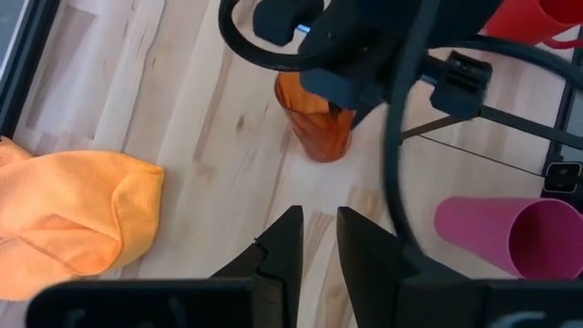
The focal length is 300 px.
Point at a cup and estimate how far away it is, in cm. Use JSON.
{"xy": [521, 232], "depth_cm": 31.0}
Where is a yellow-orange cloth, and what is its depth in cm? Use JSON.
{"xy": [79, 199], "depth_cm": 35.7}
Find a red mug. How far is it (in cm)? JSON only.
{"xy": [526, 22], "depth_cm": 37.2}
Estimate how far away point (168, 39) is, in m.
0.407
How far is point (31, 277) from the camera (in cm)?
35.1
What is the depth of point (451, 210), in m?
0.354
